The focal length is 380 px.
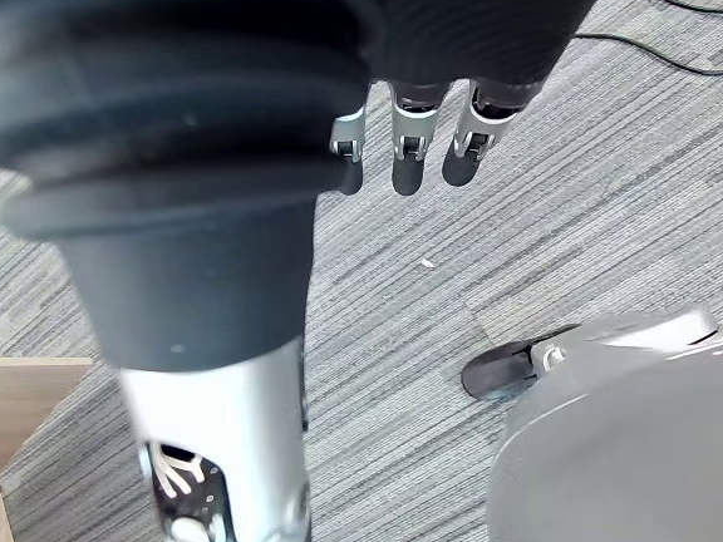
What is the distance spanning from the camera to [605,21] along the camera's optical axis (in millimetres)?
596

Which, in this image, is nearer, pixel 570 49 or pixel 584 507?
pixel 584 507

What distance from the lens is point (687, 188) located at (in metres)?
0.553

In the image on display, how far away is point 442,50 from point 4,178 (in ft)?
4.621

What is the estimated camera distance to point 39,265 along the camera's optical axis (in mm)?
903

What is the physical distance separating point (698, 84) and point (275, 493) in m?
0.786

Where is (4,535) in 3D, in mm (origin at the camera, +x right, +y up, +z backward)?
(-768, -569, -753)

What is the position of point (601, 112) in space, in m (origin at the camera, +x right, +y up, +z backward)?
(0.371, 0.246, -0.599)

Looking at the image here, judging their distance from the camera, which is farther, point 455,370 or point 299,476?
point 455,370

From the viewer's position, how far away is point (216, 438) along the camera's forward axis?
6.0 cm

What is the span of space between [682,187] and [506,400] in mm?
399

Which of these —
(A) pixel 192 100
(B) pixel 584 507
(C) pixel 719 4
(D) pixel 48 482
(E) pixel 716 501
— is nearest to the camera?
(A) pixel 192 100

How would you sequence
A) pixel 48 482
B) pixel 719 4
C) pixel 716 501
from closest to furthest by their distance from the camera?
pixel 716 501
pixel 719 4
pixel 48 482

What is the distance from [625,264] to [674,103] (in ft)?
0.830

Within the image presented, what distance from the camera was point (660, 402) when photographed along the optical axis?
0.173 meters

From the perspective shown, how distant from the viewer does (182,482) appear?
6.1 centimetres

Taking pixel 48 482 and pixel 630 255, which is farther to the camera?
pixel 48 482

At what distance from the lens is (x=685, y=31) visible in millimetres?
567

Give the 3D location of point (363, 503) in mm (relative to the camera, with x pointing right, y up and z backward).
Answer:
(2, -377, -605)

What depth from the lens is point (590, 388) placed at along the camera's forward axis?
8.11 inches

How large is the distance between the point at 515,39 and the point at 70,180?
0.254 ft

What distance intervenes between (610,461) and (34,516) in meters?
1.119

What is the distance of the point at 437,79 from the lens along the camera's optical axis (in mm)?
80
